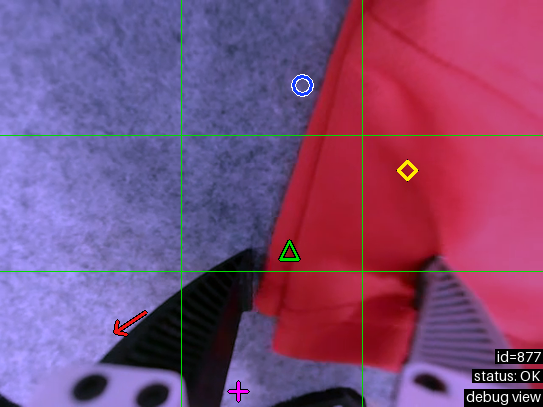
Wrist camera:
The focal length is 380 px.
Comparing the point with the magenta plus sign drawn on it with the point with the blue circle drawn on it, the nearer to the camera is the point with the blue circle drawn on it.
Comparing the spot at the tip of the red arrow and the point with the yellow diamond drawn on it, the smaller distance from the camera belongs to the point with the yellow diamond drawn on it.
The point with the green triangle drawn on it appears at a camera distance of 0.12 m.
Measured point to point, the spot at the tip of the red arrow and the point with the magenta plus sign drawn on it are 0.05 m apart.
